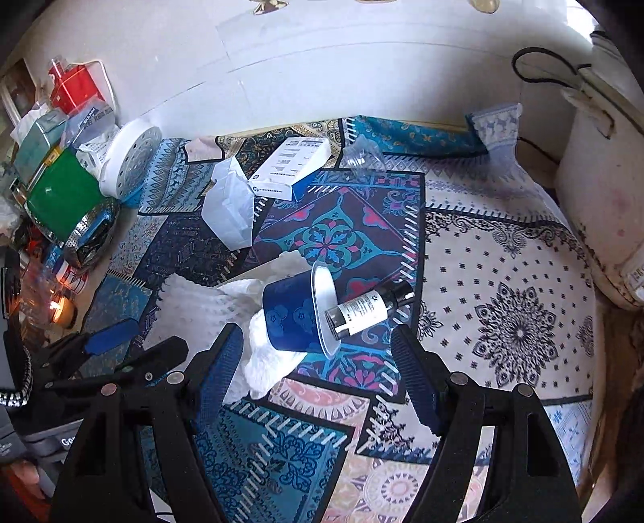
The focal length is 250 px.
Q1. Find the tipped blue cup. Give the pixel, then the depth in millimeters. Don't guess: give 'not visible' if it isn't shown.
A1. 294,318, 154 mm

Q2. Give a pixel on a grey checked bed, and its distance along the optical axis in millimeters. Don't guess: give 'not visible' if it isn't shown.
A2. not visible

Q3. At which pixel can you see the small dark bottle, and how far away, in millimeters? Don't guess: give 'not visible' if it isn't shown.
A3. 368,308, 181 mm

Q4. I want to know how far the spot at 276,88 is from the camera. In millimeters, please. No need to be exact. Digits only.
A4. 300

